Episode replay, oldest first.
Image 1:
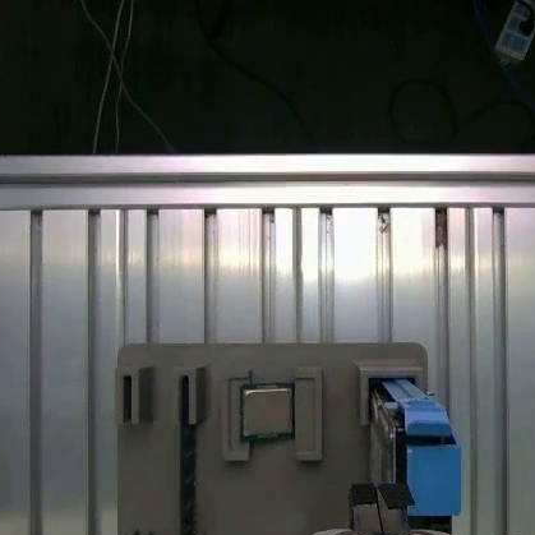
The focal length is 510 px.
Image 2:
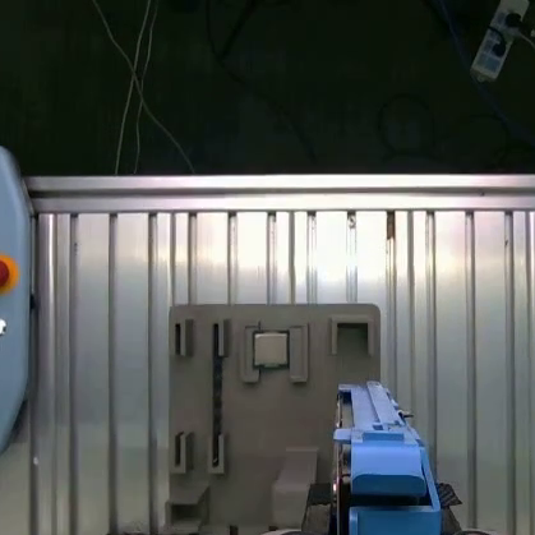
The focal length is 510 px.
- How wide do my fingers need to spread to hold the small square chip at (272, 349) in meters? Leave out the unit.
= 0.033
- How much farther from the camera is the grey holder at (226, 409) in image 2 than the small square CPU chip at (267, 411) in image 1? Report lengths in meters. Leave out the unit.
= 0.168
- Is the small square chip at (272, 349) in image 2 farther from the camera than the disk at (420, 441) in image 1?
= Yes
